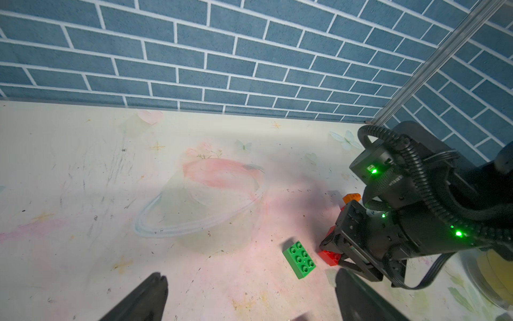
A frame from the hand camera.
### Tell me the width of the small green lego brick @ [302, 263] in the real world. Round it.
4 cm

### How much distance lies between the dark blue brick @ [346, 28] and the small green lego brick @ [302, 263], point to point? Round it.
49 cm

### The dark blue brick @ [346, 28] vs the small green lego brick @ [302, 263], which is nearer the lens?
the small green lego brick

